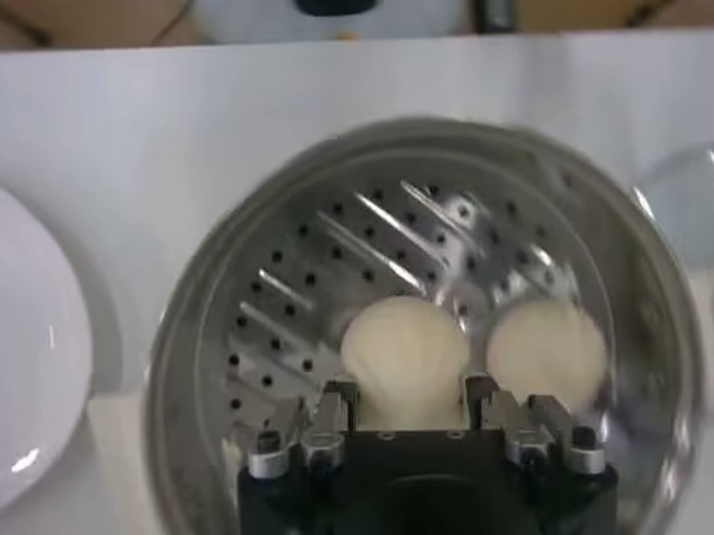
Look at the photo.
What's the camera depth reading for the spot at x=674, y=86?
A) 67 cm
B) 47 cm
C) 96 cm
=> B)
What's the camera's distance to the spot at x=346, y=127?
A) 45 cm
B) 21 cm
=> A)
Depth of the spot at x=38, y=140 from the viewer?
A) 17 cm
B) 27 cm
C) 67 cm
D) 42 cm
=> D)
How far back from the lens is the spot at x=258, y=306?
A) 30 cm
B) 47 cm
C) 75 cm
=> A)
I'd like the distance from the camera to the spot at x=198, y=218.
A) 44 cm
B) 29 cm
C) 66 cm
D) 19 cm
=> A)
